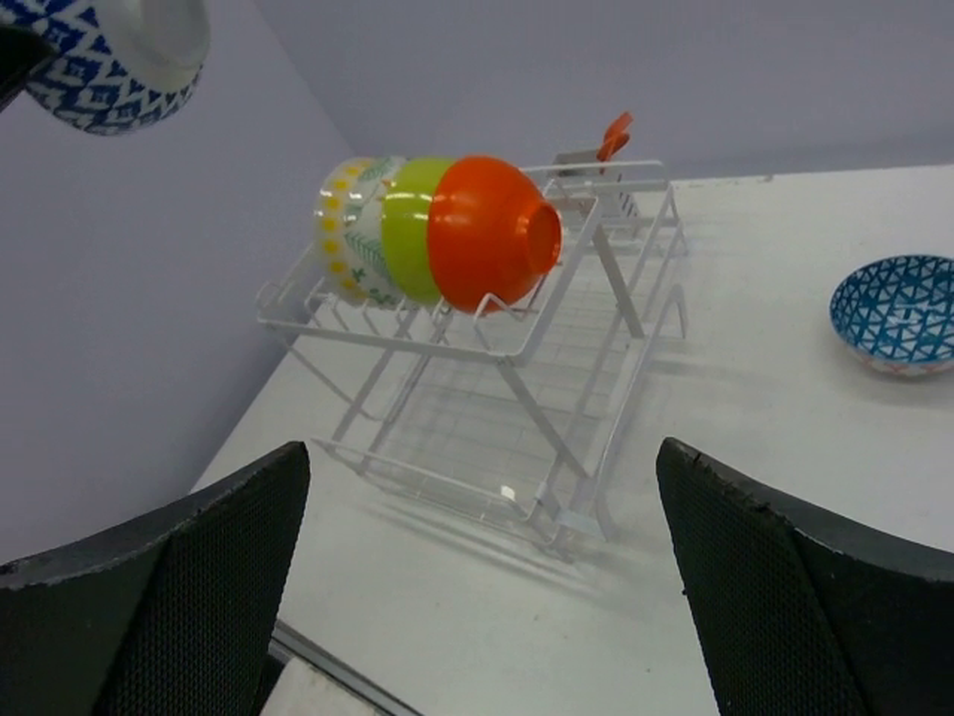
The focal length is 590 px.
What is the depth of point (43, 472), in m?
0.745
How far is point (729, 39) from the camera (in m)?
0.637
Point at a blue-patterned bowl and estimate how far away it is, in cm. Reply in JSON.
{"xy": [892, 309], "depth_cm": 53.0}
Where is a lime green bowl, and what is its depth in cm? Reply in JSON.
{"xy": [412, 190], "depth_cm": 39.5}
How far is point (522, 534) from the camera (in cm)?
57.9
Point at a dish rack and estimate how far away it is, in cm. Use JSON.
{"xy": [488, 416], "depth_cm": 68.8}
